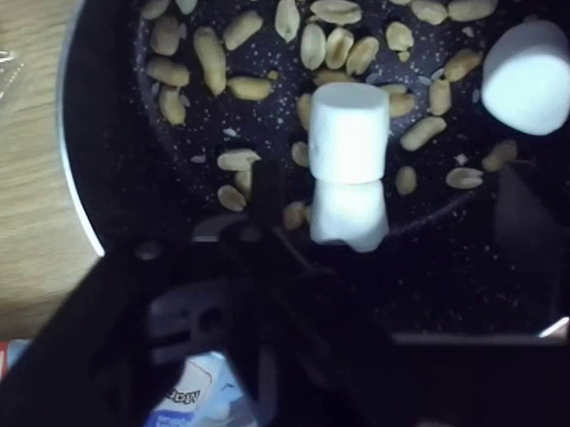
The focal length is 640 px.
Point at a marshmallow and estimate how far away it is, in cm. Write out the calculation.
Pixel: (529, 68)
Edges: (524, 132), (533, 20)
Size in pixels = sqrt((533 - 524)^2 + (132 - 20)^2) = 112 px
True size ≈ 3.7 cm
Distance = focal length * true size / size in pixels = 640 * 3.7 / 112 = 21.1 cm
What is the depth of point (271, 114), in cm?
23.4
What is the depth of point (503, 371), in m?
0.090
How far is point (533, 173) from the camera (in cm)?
15.4
